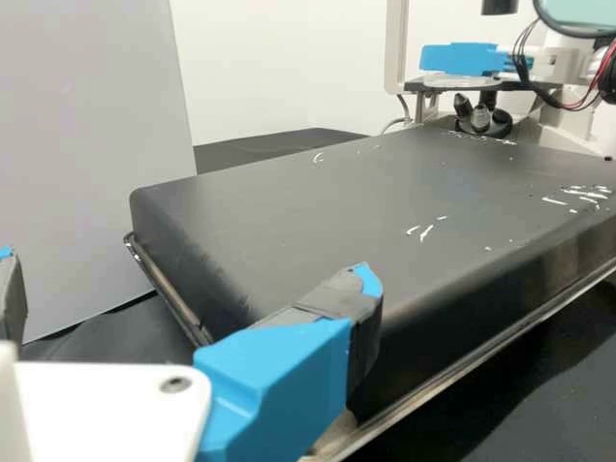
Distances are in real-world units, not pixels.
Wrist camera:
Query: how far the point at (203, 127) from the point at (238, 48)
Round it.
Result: 0.23 meters
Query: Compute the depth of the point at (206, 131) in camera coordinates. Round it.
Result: 1.20 meters
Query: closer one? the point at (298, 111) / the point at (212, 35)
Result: the point at (212, 35)
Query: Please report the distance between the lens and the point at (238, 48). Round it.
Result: 1.18 meters
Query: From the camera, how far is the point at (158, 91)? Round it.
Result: 0.36 meters
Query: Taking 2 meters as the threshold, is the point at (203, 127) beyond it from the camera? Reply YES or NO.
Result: NO
